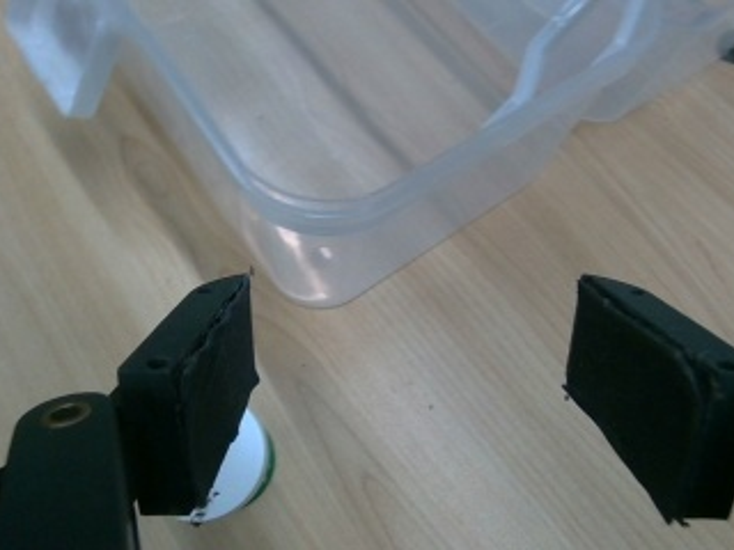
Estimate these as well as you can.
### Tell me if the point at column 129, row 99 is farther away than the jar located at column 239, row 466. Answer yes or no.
yes

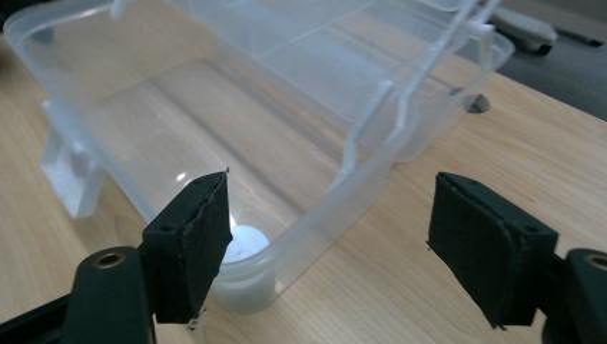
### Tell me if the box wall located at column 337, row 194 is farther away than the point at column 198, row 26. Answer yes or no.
no

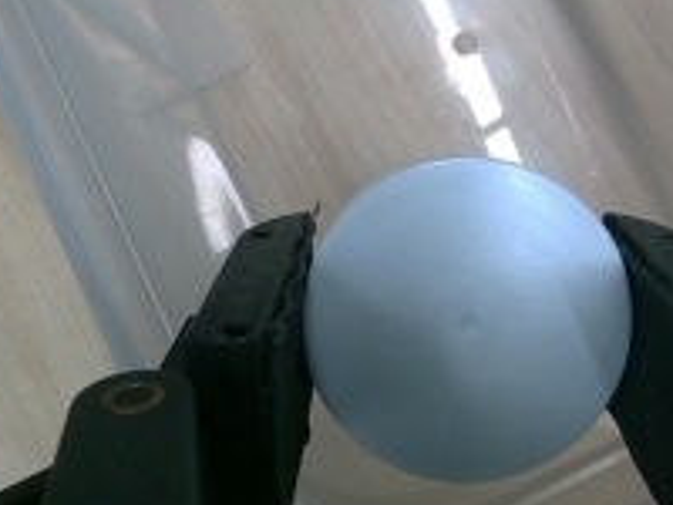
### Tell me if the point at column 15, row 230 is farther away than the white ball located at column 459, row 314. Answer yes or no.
yes

